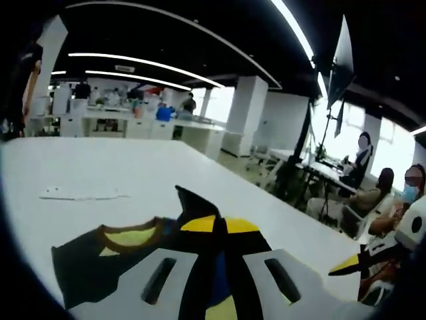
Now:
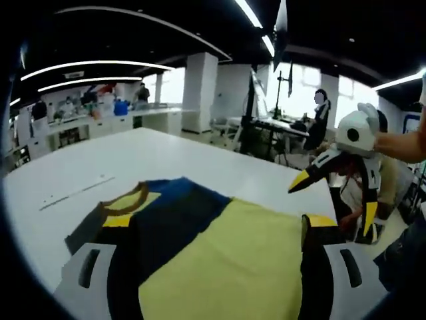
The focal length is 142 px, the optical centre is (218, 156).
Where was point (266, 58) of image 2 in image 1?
[314, 91]
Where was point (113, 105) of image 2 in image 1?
[157, 109]
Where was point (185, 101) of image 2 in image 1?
[229, 122]
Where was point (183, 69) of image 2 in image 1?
[232, 88]
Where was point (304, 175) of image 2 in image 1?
[354, 260]
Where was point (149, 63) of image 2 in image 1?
[200, 76]
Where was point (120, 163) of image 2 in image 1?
[142, 180]
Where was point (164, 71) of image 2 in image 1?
[214, 87]
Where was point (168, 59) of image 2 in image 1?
[219, 75]
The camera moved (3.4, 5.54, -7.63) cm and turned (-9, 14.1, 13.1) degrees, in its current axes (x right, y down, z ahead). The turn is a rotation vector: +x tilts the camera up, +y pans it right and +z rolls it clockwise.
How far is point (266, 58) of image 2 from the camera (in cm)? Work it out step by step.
In image 1: (314, 91)
Lens distortion: too large to triangulate
Depth ≈ 360.5 cm
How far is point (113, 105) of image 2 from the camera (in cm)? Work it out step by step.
In image 1: (157, 109)
Lens distortion: too large to triangulate
Depth ≈ 175.9 cm
